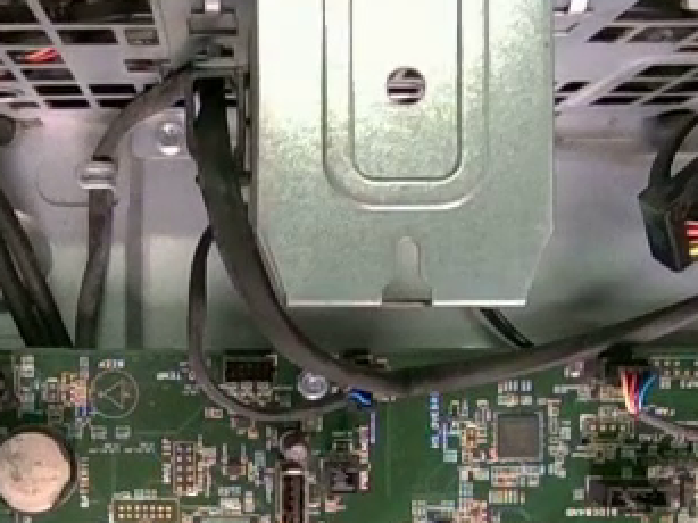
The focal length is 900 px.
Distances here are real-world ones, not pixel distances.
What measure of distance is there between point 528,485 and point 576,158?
0.290 feet

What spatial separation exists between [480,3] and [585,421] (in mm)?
123

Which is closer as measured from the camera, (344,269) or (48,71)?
(344,269)

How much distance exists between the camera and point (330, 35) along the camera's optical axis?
150 millimetres

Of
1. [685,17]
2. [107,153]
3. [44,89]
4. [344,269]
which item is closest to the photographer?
[344,269]

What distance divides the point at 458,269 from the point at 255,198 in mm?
35

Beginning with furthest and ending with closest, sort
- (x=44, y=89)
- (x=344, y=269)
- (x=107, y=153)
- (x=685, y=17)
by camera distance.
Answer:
(x=107, y=153) → (x=44, y=89) → (x=685, y=17) → (x=344, y=269)

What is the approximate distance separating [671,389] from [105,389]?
14.3 centimetres

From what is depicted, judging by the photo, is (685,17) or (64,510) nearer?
(685,17)

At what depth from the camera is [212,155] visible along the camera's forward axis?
15.9 centimetres

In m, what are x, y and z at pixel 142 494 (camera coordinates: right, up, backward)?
(-0.052, -0.059, -0.220)

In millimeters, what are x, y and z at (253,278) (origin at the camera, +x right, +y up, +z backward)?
(-17, -3, -156)

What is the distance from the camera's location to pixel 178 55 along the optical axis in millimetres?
187

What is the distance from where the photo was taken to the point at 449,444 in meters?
0.23

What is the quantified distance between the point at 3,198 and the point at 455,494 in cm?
13.9

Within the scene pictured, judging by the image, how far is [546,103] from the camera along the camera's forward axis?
154 mm

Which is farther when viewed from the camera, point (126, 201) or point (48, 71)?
point (126, 201)

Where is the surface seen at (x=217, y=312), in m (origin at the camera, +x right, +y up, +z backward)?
(-0.035, -0.014, -0.239)

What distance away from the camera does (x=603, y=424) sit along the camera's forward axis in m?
0.24

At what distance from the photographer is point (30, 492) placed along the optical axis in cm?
21.0

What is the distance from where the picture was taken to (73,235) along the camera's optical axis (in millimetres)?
239

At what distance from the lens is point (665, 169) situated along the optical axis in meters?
0.22

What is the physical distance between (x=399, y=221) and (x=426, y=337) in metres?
0.10
